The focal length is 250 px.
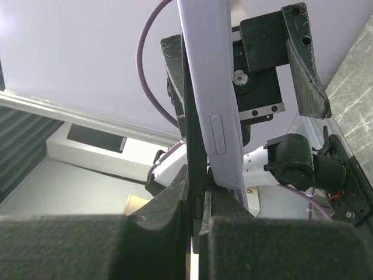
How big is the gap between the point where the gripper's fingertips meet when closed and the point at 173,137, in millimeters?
672

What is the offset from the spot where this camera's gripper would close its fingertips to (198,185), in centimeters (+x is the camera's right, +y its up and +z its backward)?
(-0.4, -0.1, 4.4)

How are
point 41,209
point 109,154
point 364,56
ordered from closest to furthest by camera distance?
1. point 364,56
2. point 41,209
3. point 109,154

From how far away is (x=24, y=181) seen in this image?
3304 mm

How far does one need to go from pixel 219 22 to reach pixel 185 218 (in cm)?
6.0

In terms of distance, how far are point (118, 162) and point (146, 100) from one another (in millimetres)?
2889

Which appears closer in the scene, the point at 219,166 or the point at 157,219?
the point at 157,219

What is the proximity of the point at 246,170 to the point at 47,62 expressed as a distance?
631 millimetres

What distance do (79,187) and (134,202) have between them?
34.17 inches

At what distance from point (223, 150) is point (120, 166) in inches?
140.54

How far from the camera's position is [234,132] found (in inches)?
3.79

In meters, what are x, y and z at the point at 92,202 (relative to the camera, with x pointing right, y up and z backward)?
(-1.154, -0.768, -3.250)

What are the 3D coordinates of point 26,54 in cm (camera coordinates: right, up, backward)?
(-43.9, 23.7, -73.7)

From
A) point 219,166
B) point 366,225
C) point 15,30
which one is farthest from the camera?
point 15,30

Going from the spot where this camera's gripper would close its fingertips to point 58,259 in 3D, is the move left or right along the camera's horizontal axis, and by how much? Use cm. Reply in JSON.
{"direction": "left", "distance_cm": 2.5}

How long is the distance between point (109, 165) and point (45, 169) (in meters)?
0.802

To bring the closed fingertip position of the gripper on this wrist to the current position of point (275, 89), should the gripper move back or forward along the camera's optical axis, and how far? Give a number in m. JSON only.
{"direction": "forward", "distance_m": 0.097}

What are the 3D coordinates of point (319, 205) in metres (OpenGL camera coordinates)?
(0.264, -0.130, -0.477)

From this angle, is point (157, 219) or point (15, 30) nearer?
point (157, 219)

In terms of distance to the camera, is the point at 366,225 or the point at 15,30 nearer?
the point at 366,225

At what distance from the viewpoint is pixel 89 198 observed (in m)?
3.294

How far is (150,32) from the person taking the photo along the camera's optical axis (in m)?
0.640

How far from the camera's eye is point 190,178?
0.107 metres

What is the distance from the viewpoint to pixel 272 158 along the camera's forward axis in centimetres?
43.1

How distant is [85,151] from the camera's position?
348.9 cm

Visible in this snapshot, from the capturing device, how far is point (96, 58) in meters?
0.706

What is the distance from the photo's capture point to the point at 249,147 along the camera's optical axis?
32.49 inches
